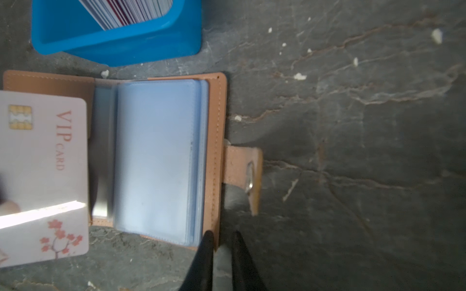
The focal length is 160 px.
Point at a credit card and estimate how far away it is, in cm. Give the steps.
Location: (43, 151)
Opposite edges: (44, 94), (44, 260)
Size in pixels = 260 - 94 = 166 px
Real size ~ 8.9 cm
Distance from the camera = focal length * real size / size in pixels = 160 * 8.9 / 166 = 8.6 cm
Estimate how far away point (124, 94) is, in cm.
11.4
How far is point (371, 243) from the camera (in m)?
0.083
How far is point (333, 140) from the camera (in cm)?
8.8
